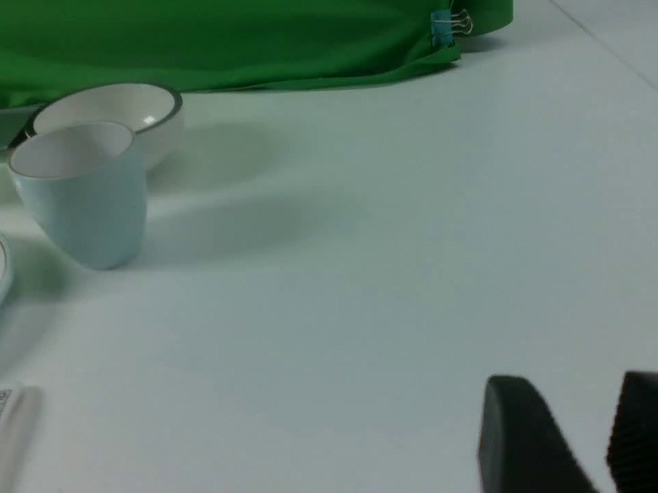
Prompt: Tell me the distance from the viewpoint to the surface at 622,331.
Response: Approx. 32.0cm

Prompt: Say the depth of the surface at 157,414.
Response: Approx. 30.2cm

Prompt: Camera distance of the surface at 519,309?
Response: Approx. 34.1cm

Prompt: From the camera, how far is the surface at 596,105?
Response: Approx. 54.6cm

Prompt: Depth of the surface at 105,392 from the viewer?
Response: Approx. 31.7cm

